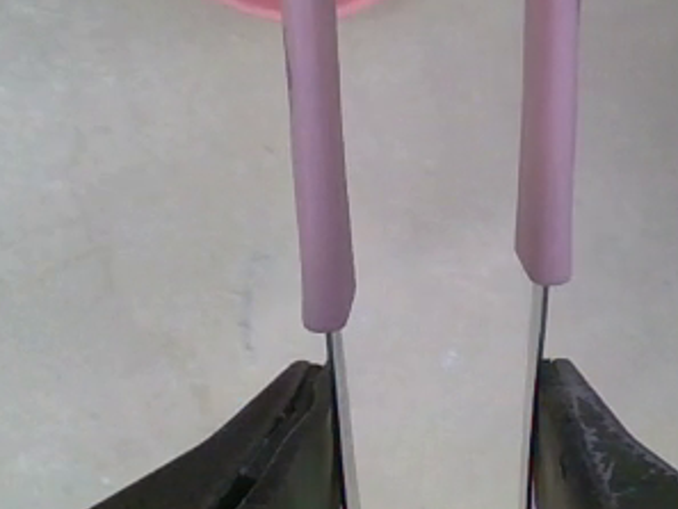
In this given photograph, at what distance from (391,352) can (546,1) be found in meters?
0.177

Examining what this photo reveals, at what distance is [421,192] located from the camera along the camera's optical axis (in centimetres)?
26.8

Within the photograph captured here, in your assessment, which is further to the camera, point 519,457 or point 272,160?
point 519,457

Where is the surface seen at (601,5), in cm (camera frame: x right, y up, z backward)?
(7.0, 6.6, -25.1)

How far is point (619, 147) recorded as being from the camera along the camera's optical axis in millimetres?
264

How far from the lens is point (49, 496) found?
29.7 cm

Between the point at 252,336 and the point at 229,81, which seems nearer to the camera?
the point at 229,81

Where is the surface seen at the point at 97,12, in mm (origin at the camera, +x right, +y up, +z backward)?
(-58, 60, -251)

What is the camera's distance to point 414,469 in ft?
0.977

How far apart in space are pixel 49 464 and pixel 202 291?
0.068m

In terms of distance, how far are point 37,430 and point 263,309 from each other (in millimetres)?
72

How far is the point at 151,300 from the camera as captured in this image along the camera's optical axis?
277mm

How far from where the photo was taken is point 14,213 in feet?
0.880

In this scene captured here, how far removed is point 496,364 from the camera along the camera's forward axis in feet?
0.939

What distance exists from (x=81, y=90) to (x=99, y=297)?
0.056 meters

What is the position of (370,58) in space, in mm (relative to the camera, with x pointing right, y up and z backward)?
(9, 51, -255)

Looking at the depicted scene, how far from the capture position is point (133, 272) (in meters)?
0.275

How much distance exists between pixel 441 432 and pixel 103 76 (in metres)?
0.138

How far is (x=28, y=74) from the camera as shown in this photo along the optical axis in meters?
0.256

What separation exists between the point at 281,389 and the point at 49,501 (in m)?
0.193
